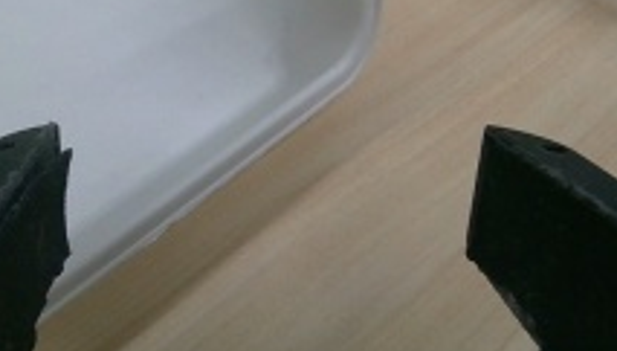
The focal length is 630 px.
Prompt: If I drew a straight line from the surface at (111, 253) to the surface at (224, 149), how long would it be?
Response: ~44 millimetres

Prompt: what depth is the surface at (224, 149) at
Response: ~179 millimetres

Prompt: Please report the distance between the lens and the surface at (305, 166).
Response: ~185 millimetres

